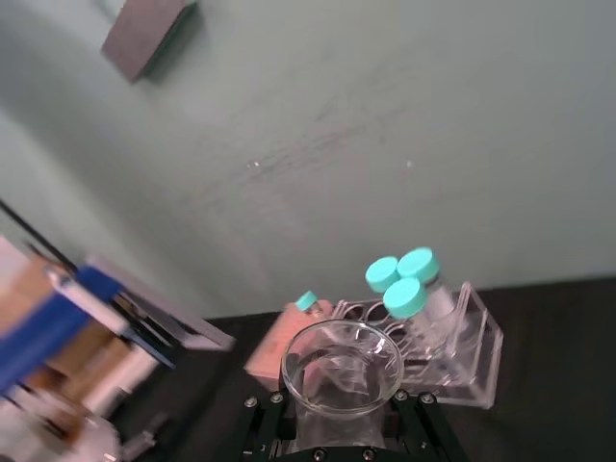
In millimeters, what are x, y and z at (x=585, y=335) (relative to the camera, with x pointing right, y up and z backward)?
(247, -92, -333)

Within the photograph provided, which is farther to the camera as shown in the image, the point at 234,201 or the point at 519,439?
the point at 234,201

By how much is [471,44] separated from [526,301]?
0.353 metres

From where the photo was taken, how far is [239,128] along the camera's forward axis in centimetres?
81.8

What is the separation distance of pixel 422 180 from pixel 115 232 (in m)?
1.218

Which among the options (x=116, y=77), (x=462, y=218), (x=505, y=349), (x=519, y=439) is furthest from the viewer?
(x=116, y=77)

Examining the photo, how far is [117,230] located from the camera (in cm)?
143.0

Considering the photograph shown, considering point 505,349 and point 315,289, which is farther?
point 315,289

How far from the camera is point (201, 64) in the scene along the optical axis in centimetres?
76.9

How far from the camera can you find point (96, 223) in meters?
1.491

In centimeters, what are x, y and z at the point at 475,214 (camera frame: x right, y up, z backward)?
(29.4, 3.0, -65.8)

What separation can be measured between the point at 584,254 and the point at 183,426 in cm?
65.3

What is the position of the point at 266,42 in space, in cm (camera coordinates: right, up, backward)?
(-7.3, 33.4, -66.8)

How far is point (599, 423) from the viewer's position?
0.281 metres

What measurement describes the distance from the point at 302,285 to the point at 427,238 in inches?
16.27

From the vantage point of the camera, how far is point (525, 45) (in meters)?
0.486

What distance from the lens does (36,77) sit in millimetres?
1095

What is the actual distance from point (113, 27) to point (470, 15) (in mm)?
716

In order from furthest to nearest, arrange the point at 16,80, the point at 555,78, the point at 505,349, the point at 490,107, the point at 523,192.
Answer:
the point at 16,80
the point at 523,192
the point at 490,107
the point at 555,78
the point at 505,349

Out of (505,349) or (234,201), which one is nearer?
(505,349)

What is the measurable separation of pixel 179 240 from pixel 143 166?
267 millimetres

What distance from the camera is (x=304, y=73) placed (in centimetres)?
66.6

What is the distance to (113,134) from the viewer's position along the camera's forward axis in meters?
1.072
